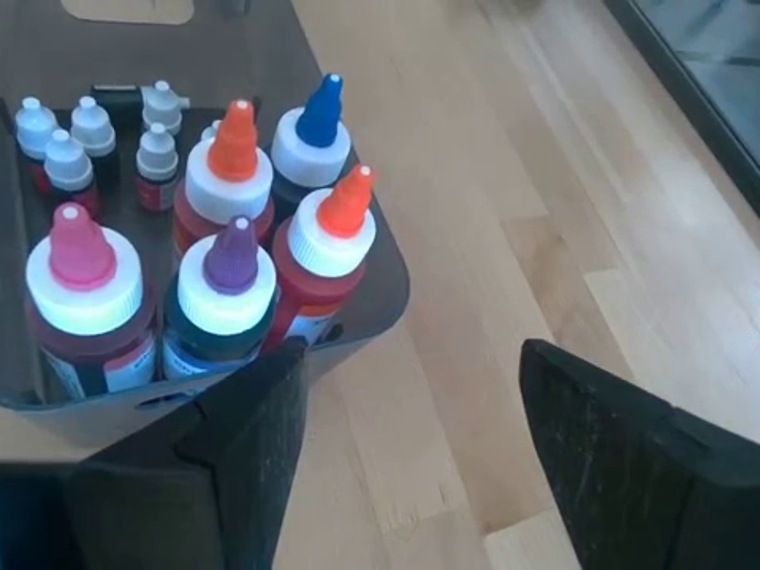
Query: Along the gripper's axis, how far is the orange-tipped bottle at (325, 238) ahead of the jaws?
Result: About 5.2 cm
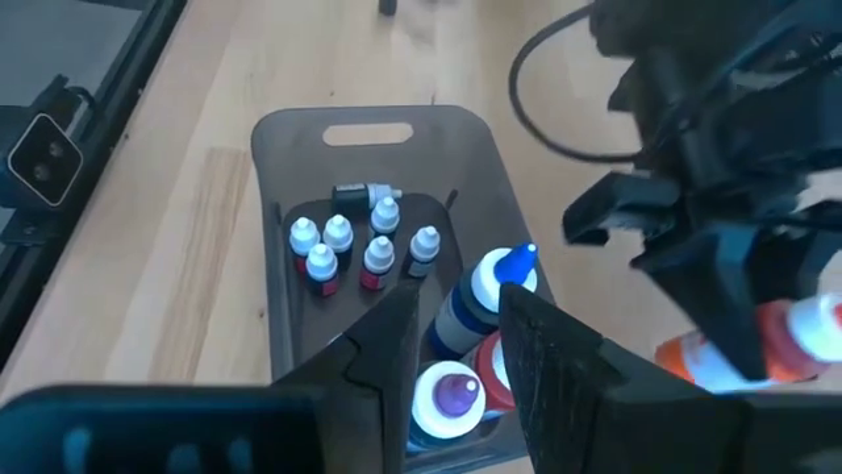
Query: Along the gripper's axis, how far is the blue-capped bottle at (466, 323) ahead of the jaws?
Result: About 9.1 cm
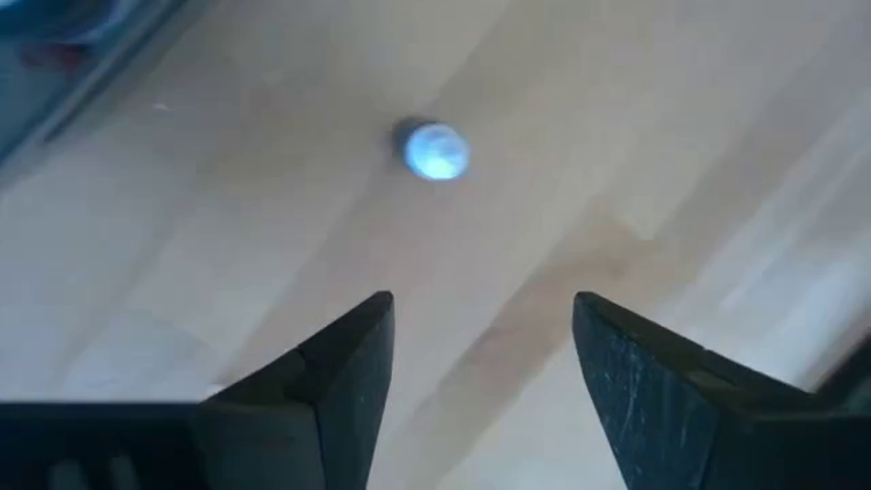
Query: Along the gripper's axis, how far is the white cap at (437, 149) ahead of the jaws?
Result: About 7.0 cm
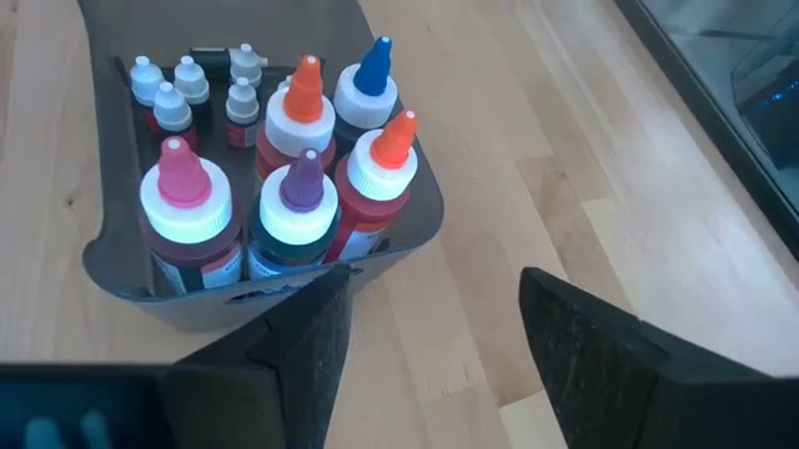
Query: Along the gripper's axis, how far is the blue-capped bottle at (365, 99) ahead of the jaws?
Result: About 9.2 cm
